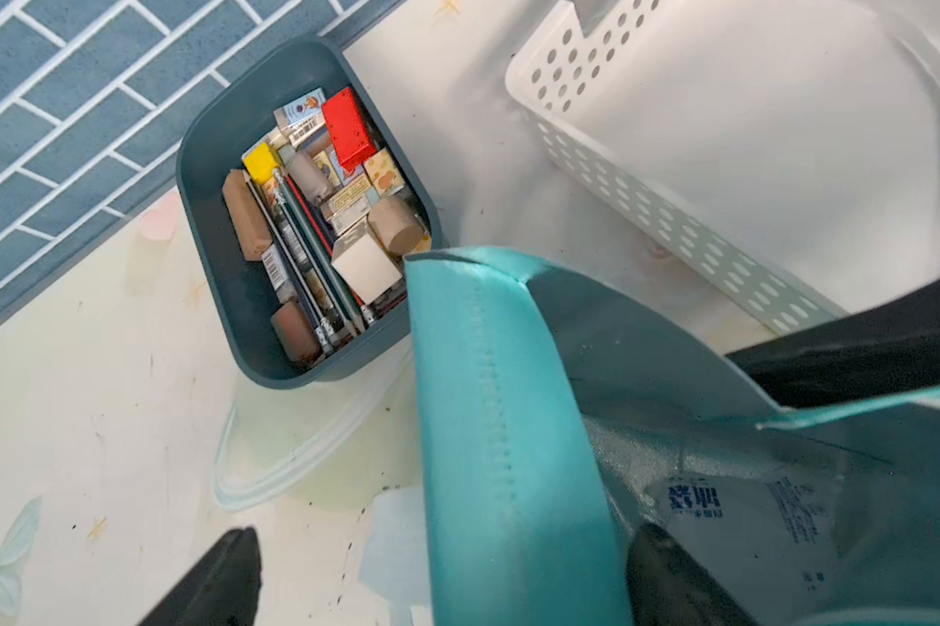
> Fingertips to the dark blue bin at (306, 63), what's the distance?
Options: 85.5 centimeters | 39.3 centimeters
39.3 centimeters
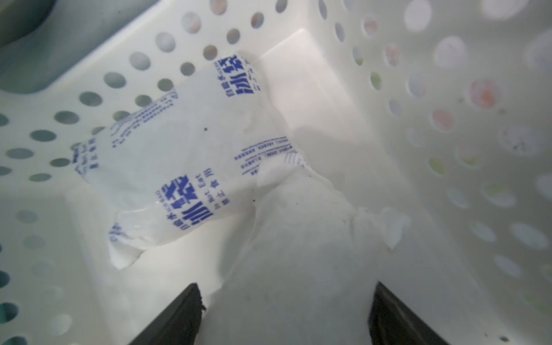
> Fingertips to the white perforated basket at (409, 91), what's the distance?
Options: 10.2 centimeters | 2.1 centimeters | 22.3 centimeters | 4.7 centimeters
10.2 centimeters
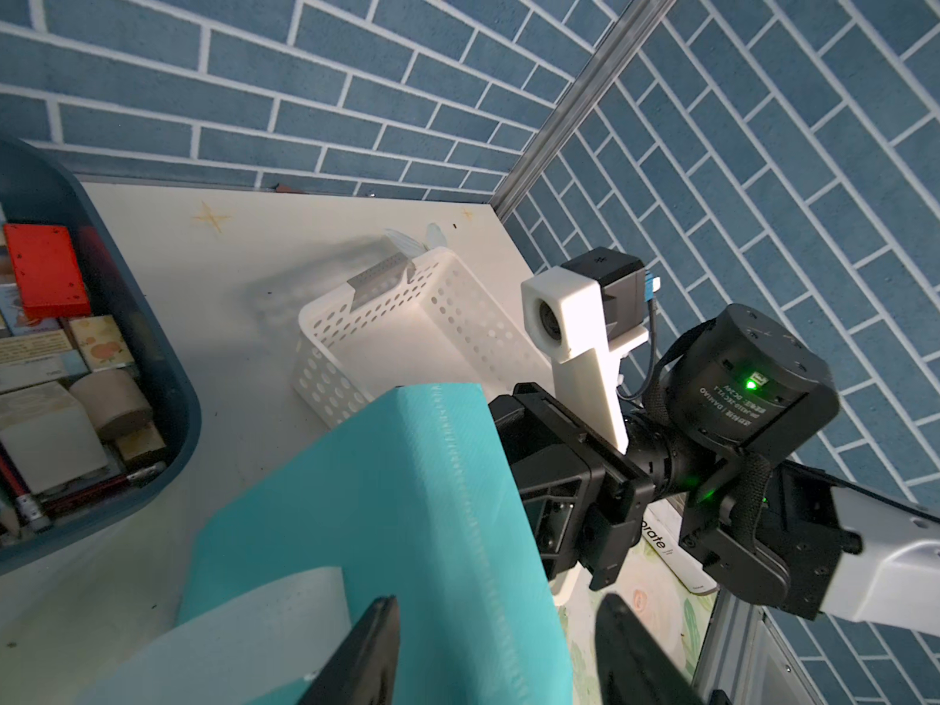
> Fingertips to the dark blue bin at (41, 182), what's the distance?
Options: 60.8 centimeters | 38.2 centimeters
38.2 centimeters
